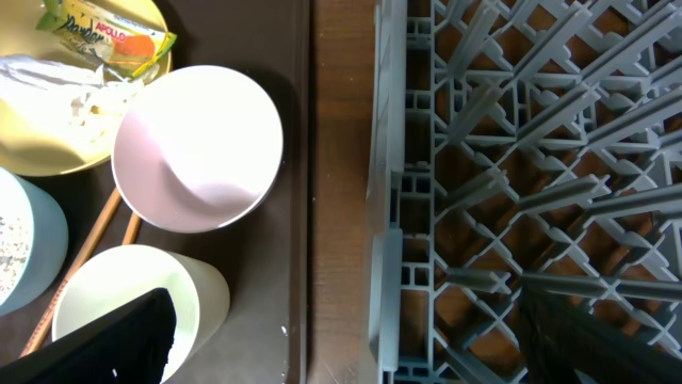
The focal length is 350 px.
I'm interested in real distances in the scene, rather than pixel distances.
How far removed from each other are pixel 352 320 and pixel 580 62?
0.276 m

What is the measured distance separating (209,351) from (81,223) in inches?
5.66

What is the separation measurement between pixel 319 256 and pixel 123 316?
0.630 feet

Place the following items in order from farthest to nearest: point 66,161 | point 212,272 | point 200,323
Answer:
1. point 66,161
2. point 212,272
3. point 200,323

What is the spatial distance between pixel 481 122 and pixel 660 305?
0.179 m

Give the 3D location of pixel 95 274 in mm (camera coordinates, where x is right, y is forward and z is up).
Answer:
(-124, 176, -43)

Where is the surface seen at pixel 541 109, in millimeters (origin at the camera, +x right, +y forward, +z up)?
(160, 270, 64)

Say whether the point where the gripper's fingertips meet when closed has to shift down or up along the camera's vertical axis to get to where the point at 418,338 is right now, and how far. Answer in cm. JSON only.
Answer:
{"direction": "down", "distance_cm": 7.1}

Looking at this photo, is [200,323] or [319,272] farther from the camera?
[319,272]

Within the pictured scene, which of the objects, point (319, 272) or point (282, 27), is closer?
point (319, 272)

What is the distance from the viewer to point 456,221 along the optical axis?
0.261 m

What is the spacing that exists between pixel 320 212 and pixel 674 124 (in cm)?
27.7

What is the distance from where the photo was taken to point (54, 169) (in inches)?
10.66

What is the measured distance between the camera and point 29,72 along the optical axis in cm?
26.6

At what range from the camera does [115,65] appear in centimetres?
28.6

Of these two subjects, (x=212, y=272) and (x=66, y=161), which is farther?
(x=66, y=161)

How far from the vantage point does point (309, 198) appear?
0.273 meters

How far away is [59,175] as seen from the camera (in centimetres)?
28.0

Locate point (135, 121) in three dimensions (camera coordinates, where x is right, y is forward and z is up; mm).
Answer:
(-142, 242, 49)

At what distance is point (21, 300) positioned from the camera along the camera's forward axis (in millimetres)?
238

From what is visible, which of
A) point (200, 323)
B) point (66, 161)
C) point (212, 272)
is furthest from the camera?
point (66, 161)

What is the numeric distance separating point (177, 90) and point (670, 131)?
36.6cm

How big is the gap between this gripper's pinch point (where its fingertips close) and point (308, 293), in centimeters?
17.0

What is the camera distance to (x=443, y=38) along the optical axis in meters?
0.291

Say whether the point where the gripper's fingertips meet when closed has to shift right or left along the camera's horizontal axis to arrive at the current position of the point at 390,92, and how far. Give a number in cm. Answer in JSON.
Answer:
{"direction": "right", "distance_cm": 2.5}

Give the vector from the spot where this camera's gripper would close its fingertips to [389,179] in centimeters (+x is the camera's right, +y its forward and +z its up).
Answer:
(2.4, 6.7, 4.0)

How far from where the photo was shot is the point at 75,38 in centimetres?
29.5
